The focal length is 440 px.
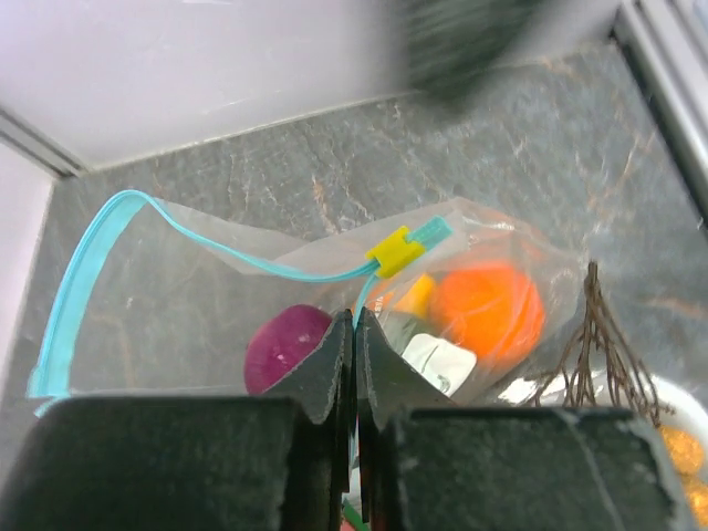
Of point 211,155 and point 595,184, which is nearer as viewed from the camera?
point 595,184

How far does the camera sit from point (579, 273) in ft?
1.19

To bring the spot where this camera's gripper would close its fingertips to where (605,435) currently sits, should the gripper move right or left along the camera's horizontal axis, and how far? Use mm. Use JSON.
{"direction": "right", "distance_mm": 20}

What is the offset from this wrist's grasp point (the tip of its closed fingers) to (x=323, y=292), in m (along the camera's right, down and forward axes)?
(-0.034, 0.006, 0.268)

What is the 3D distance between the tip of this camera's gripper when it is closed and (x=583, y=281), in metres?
0.28

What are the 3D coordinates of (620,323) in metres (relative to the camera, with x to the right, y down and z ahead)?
(0.207, 0.045, 0.343)

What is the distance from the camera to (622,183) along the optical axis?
0.39m

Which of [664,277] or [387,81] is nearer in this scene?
[664,277]

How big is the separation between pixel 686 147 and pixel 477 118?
0.19m

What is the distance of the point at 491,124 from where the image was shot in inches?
17.53

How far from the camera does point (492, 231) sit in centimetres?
39.3

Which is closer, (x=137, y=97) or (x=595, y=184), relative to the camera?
(x=595, y=184)

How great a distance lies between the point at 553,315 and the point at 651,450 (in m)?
0.35

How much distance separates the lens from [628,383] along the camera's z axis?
0.750 feet

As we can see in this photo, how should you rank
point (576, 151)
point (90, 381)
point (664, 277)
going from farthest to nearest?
1. point (90, 381)
2. point (576, 151)
3. point (664, 277)

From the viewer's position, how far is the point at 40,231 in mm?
547

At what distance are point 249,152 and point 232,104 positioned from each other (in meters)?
0.09

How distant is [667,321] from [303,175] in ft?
1.20

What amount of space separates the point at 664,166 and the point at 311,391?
0.43 metres

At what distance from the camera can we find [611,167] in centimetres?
39.6

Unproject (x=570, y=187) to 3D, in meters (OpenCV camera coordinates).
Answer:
(0.194, -0.074, 0.398)

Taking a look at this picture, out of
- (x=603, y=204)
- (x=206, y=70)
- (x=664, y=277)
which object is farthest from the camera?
(x=206, y=70)

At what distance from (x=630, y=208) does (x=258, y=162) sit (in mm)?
383

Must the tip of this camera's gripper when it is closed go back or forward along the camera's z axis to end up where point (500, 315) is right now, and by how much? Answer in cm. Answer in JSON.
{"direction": "forward", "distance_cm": 15.9}

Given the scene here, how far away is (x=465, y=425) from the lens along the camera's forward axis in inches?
1.28

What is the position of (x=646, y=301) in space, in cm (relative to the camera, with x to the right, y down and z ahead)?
(23.0, 2.7, 34.5)

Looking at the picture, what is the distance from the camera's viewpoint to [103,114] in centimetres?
54.2
